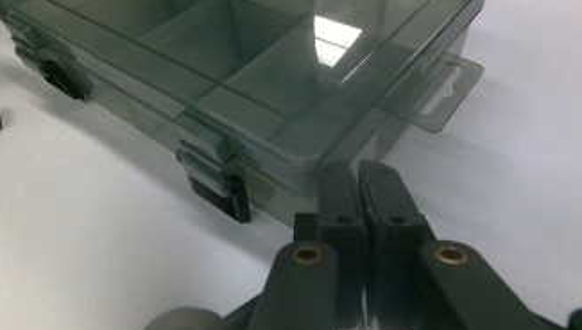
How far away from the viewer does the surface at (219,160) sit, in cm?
~12.2cm.

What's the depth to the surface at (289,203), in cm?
~11.2cm.

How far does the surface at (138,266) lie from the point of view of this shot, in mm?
~142mm.

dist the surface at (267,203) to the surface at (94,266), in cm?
~6.6cm.

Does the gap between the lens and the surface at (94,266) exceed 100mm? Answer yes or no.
Yes.

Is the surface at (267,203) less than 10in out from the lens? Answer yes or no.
Yes.

